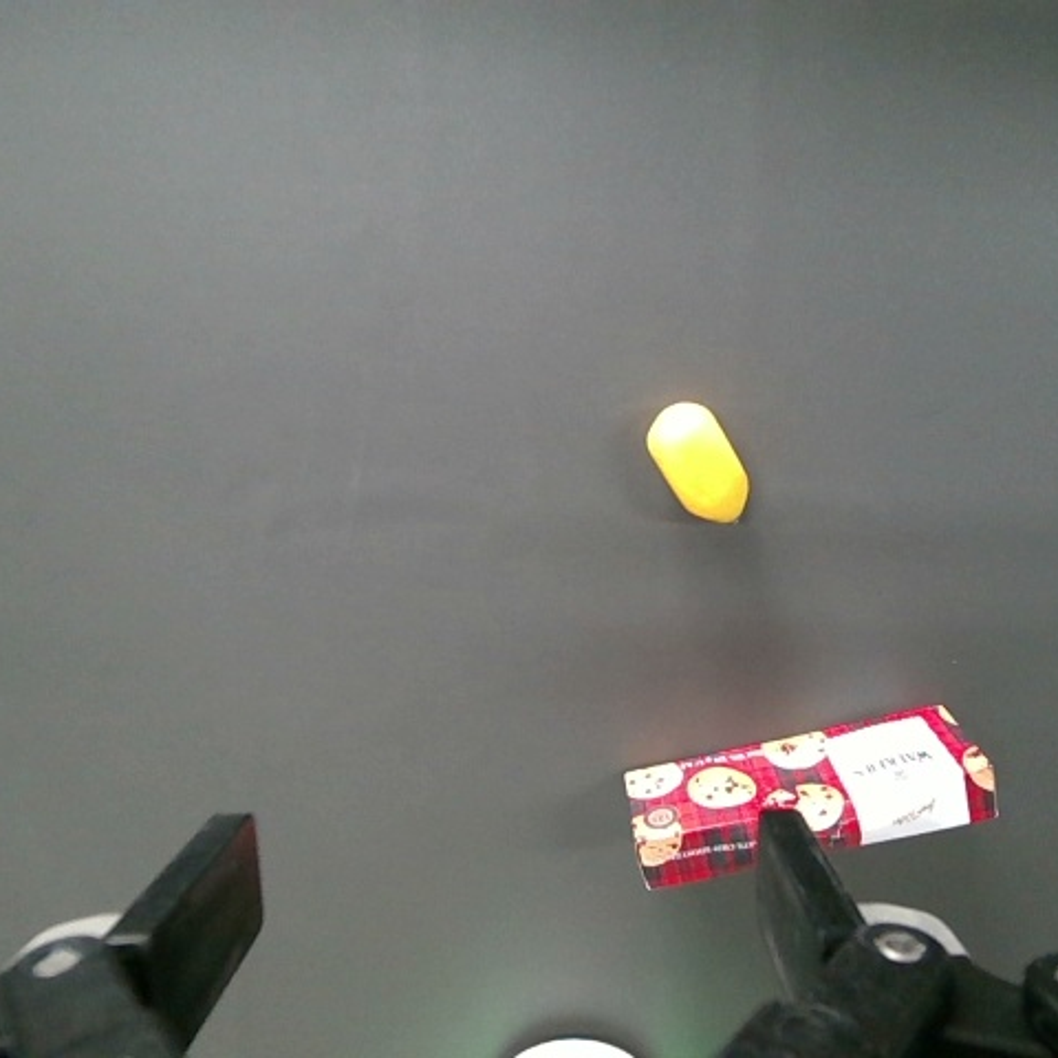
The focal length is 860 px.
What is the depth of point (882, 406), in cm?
57.1
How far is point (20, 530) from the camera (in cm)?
59.2
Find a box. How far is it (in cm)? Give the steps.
Position in the image: (893, 776)
Opposite edges: (634, 830), (985, 757)
Size in the image = √((985 - 634)² + (830 - 757)²) = 359 px
Physical size ≈ 24.0 cm
Depth = focal length × physical size / size in the image = 860 × 24.0 / 359 = 57.5 cm
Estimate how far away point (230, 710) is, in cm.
62.5
